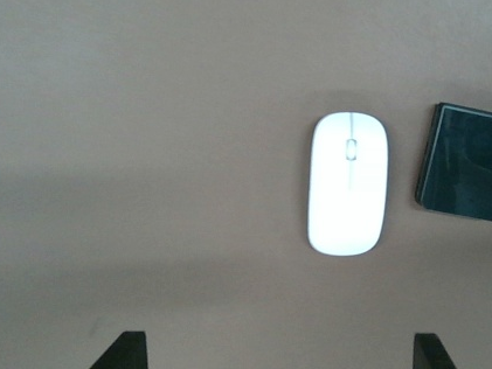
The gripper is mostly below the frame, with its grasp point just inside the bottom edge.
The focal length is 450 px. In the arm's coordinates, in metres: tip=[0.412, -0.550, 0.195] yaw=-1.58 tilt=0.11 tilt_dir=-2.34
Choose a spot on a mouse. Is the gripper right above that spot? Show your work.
Mouse: pixel (350, 140)
Where the gripper would land: (275, 223)
Error right in the image ≈ 0.056 m
Error up in the image ≈ 0.067 m
Image right, in the arm's axes = (cos(yaw), sin(yaw)) = (cos(-1.58), sin(-1.58)) = (-0.009, -1.000)
Image up, in the arm's axes = (-sin(yaw), cos(yaw)) = (1.000, -0.009)
Move = error right × image right + error up × image up = 0.056 × (-0.009, -1.000) + 0.067 × (1.000, -0.009) = (0.066, -0.057) m
New position = tip + move = (0.412, -0.550) + (0.066, -0.057) = (0.478, -0.607) m
Distance to move = √(0.066² + (-0.057)²) = 0.087 m
Lined up (within 0.02 m)? 0.087 ≥ 0.02, so no
